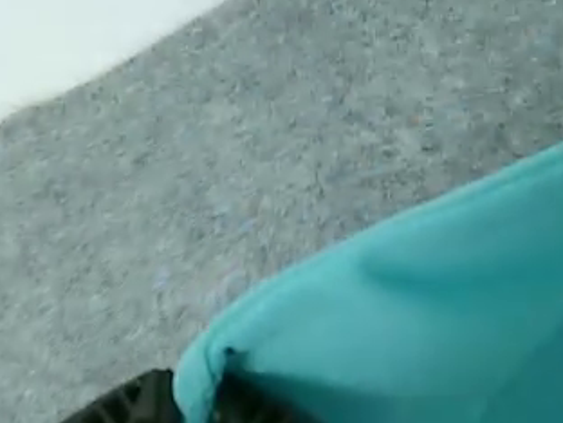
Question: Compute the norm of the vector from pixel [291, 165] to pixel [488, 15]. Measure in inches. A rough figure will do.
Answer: 3 in

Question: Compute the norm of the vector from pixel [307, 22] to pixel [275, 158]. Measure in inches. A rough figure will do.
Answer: 2 in

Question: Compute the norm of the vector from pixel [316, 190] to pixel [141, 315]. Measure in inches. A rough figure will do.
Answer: 3 in

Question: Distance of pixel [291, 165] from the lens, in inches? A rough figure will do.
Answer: 11 in

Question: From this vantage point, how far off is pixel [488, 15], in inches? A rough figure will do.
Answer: 11 in

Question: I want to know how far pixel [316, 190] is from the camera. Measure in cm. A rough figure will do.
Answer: 27 cm

